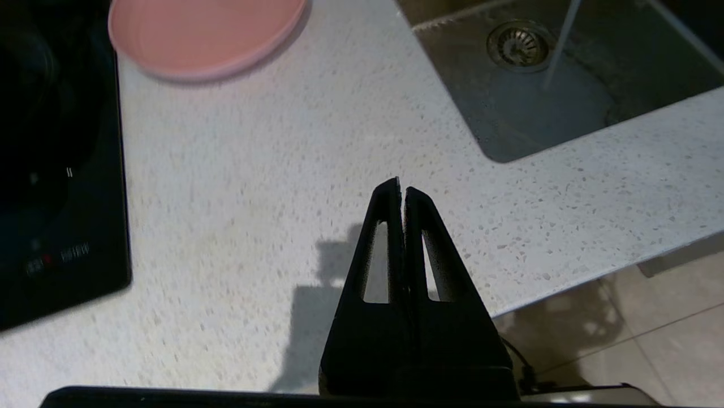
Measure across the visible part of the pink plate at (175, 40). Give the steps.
Real size ≈ 15.8 cm
Opposite edges: (111, 40), (283, 40)
Size in the image = 283 - 111 = 172 px
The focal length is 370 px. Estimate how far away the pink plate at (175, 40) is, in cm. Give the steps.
Depth = focal length * real size / size in the image = 370 * 15.8 / 172 = 34.0 cm
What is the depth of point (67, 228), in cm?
29.2
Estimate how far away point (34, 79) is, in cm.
36.1
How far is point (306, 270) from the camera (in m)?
0.27
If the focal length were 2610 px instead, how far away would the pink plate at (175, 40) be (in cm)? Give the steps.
Depth = focal length * real size / size in the image = 2610 * 15.8 / 172 = 239.8 cm
